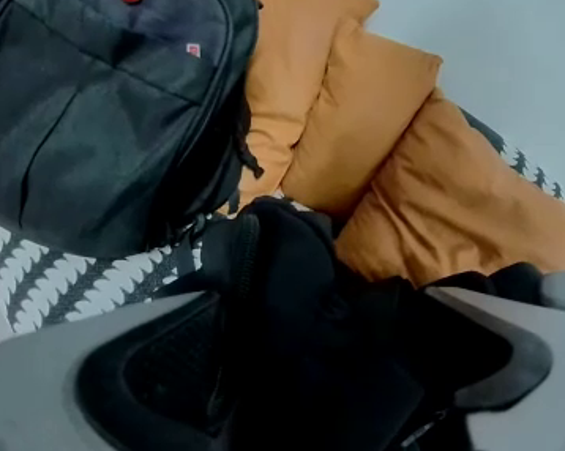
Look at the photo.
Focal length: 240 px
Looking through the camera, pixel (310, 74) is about 0.363 meters away.
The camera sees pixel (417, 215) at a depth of 0.347 meters.
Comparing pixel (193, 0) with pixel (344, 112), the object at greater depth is pixel (344, 112).
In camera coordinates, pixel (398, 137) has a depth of 0.364 meters.
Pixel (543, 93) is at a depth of 0.274 meters.
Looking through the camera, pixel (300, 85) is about 0.374 meters away.
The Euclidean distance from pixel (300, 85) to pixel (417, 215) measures 0.304 meters.
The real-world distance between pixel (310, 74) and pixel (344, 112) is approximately 0.097 meters.
